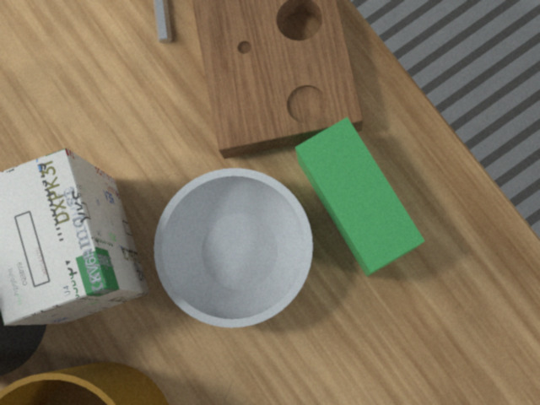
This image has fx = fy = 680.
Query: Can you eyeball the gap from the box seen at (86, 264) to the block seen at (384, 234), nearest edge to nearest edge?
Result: Approximately 11.5 cm.
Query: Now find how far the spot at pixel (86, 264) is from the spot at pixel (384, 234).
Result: Approximately 16.0 cm.
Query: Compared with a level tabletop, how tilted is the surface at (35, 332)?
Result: Approximately 90 deg.
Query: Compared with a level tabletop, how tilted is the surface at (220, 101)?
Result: Approximately 0 deg.
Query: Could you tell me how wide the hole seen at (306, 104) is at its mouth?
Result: Approximately 2.4 cm.
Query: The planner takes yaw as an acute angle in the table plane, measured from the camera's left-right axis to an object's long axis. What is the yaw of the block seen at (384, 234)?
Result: Approximately 60 deg.
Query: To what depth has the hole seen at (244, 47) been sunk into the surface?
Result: Approximately 0.3 cm.
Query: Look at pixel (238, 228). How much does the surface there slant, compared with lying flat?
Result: Approximately 0 deg.
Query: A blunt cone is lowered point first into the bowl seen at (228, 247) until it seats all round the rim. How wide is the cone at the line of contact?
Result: Approximately 8.2 cm.
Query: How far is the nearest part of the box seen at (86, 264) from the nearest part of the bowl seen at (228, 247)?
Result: Approximately 1.6 cm.
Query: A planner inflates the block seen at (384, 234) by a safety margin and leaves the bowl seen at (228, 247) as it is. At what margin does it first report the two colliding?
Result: Approximately 1.4 cm.
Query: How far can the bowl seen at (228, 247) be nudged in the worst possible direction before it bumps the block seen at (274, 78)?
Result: Approximately 1.6 cm.
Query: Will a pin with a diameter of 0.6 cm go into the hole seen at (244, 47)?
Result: Yes.
